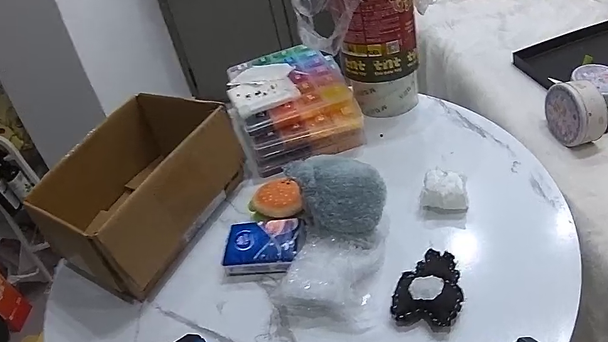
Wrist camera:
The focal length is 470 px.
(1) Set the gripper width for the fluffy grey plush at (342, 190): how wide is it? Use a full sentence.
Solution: The estimated width of the fluffy grey plush at (342, 190) is 7.3 cm.
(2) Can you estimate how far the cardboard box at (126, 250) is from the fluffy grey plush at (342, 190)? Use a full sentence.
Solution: As the crow flies, the fluffy grey plush at (342, 190) to the cardboard box at (126, 250) is 20.3 cm.
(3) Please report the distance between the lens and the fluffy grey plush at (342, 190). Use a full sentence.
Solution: The estimated depth of the fluffy grey plush at (342, 190) from the camera is 39.3 cm.
